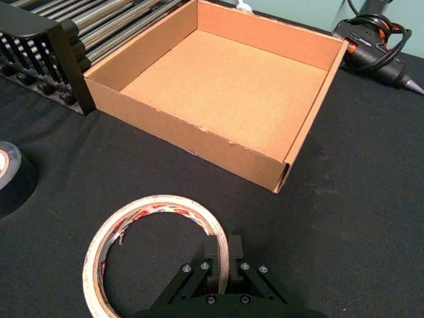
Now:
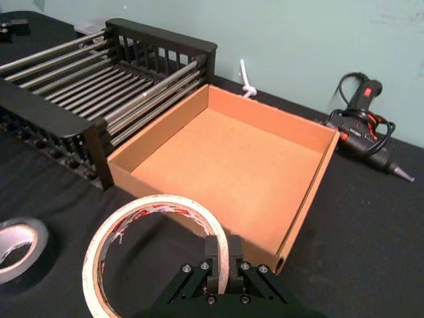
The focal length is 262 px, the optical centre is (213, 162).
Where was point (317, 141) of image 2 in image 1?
[321, 56]
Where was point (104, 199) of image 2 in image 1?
[85, 123]
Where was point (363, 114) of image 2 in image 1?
[375, 19]
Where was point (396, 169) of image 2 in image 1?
[408, 82]
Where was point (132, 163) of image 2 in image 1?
[114, 84]
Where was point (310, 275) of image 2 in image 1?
[316, 188]
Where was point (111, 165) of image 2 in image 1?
[89, 82]
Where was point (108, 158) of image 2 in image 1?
[85, 74]
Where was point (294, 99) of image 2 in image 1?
[294, 17]
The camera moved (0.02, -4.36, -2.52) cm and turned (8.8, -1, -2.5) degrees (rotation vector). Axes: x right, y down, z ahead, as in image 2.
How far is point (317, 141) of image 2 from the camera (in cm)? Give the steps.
Same point in image 1: (321, 56)
Lens distortion: small
Corrected for the turn = (321, 56) rotated by (-8.8, 1, 2.5) degrees = (325, 104)
Shift in y = 104 - 141 = -37 px
Pixels from centre = 104 - 162 = -58 px
Depth = (focal length · move down - pixels from centre · move ahead) / shift = (262 · (-4.36) - (-58) · (-2.52)) / (-37) = (-1142.32 - 146.16) / (-37) = -1288.48 / (-37) = 34.8 cm
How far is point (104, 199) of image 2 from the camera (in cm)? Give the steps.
Same point in image 1: (85, 123)
Lens distortion: small
Corrected for the turn = (85, 123) rotated by (-8.8, 1, 2.5) degrees = (93, 158)
Shift in y = 158 - 199 = -41 px
Pixels from centre = 158 - 162 = -4 px
Depth = (focal length · move down - pixels from centre · move ahead) / shift = (262 · (-4.36) - (-4) · (-2.52)) / (-41) = (-1142.32 - 10.08) / (-41) = -1152.4 / (-41) = 28.1 cm
